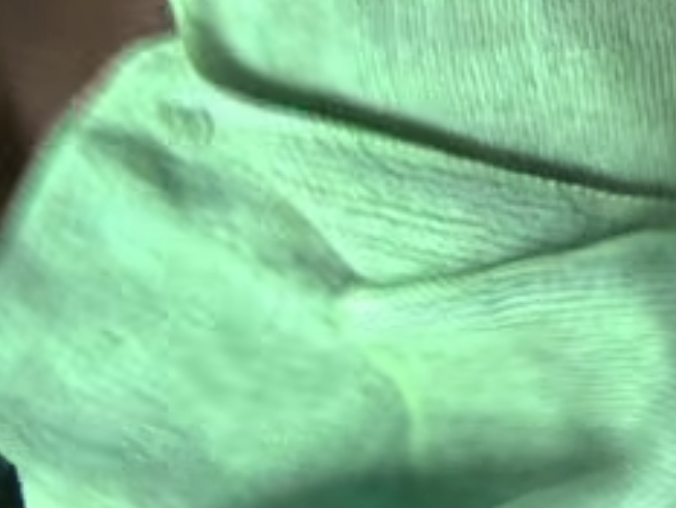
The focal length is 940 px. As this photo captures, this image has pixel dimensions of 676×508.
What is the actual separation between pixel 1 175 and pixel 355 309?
119 mm

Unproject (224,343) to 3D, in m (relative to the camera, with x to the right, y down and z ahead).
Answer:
(-0.030, 0.024, 0.259)

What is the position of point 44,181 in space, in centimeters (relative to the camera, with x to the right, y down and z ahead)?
(-8.2, -2.1, 27.6)

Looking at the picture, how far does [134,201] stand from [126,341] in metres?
0.039

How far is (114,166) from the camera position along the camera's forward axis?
10.41 inches

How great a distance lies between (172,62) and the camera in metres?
0.261

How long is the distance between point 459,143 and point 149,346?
0.336ft

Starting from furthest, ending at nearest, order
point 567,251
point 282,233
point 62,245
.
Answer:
1. point 62,245
2. point 282,233
3. point 567,251

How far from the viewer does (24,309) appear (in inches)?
11.00

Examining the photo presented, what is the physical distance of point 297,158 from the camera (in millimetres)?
245

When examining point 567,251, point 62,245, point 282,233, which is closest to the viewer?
point 567,251

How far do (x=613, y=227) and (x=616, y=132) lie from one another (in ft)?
0.075

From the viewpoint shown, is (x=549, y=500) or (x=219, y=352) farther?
(x=219, y=352)

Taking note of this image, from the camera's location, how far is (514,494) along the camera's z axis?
234mm

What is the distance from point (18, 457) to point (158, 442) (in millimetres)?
44

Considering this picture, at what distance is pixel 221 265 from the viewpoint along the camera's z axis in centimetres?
25.7

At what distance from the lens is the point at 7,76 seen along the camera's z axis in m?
0.287

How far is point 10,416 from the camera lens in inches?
11.15

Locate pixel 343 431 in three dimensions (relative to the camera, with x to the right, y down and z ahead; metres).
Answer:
(0.002, 0.046, 0.251)

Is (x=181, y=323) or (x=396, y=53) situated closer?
(x=396, y=53)

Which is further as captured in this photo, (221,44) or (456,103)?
(221,44)

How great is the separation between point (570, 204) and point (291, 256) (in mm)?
74

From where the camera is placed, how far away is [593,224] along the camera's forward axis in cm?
22.2
